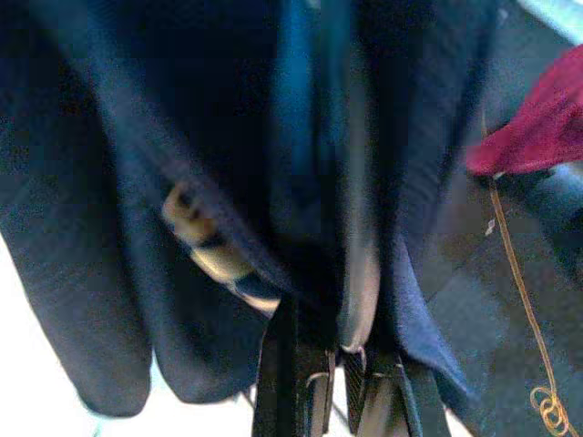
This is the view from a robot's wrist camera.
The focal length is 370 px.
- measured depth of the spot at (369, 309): 0.067 metres.
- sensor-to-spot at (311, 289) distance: 0.072 metres.
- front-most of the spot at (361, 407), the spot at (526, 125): The spot at (361, 407).
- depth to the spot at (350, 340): 0.070 metres.
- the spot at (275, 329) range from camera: 0.067 metres.
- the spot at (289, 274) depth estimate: 0.073 metres.
